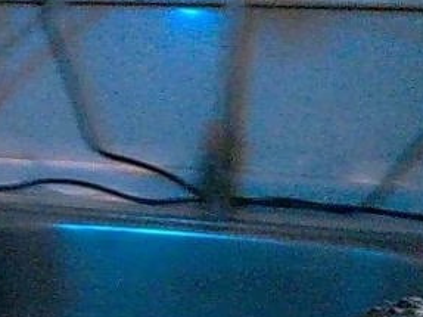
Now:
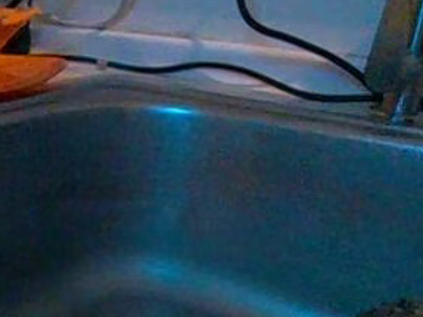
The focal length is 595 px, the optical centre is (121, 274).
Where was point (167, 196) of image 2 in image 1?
[48, 300]
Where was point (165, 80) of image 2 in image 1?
[20, 197]
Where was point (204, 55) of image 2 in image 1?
[45, 172]
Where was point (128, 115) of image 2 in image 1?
[6, 235]
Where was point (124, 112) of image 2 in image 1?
[2, 233]
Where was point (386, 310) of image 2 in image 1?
on the gripper
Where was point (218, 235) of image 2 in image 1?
out of view
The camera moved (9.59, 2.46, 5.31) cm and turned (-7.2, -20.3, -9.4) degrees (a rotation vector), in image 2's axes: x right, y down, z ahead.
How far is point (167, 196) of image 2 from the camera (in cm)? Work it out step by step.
In image 1: (48, 300)
Lens distortion: small
Corrected for the turn = (48, 300) rotated by (7.2, 20.3, 9.4) degrees = (264, 230)
Disparity in x = 264 - 167 = 97 px
Pixels from centre = 264 - 121 = 143 px
Depth = (focal length × move right - pixels from centre × move ahead) / disparity = (595 × 9.59 - 143 × 5.31) / 97 = (5706.05 - 759.33) / 97 = 4946.72 / 97 = 51.0 cm
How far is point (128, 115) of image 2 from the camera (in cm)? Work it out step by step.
In image 1: (6, 235)
Lens distortion: small
Corrected for the turn = (6, 235) rotated by (7.2, 20.3, 9.4) degrees = (233, 158)
Disparity in x = 233 - 128 = 105 px
Pixels from centre = 233 - 121 = 112 px
Depth = (focal length × move right - pixels from centre × move ahead) / disparity = (595 × 9.59 - 112 × 5.31) / 105 = (5706.05 - 594.72) / 105 = 5111.33 / 105 = 48.7 cm
